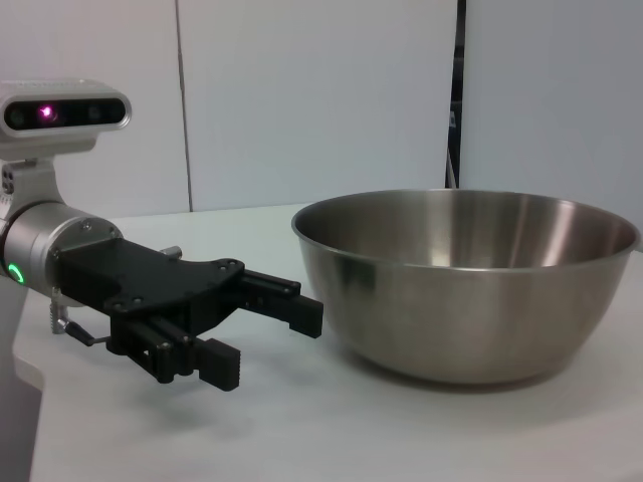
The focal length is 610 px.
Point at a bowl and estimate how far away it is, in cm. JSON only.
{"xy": [447, 285], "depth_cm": 37.0}
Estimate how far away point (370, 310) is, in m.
0.404
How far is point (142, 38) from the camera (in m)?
0.800
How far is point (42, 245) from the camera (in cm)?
36.9
